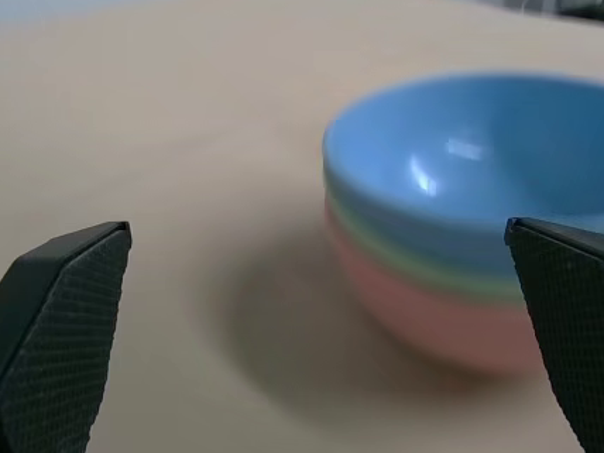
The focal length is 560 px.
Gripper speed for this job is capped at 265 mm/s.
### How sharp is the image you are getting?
It is rather blurry, with the gripper fingers looking sharper than the rest of the scene.

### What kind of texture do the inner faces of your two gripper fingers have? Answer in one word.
Ridged

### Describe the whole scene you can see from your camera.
A stack of nested bowls sits on a pale beige surface, with a blue one on top and green and pink ones showing beneath it. Two dark gripper fingers come in from the left and right edges. A small, blurry dark patch is visible in the top right corner.

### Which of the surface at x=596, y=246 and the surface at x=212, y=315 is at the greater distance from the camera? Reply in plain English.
In terms of distance to the camera, between the surface at x=596, y=246 and the surface at x=212, y=315 the larger belongs to the surface at x=212, y=315.

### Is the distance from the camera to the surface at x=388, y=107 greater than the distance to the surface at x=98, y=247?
Yes

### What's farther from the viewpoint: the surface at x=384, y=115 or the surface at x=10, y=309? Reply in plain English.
Of the surface at x=384, y=115 and the surface at x=10, y=309, the more remote from the camera is the surface at x=384, y=115.

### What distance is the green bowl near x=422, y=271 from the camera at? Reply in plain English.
The distance between the lens and the green bowl near x=422, y=271 is 0.183 meters.

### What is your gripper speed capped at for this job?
265 mm/s

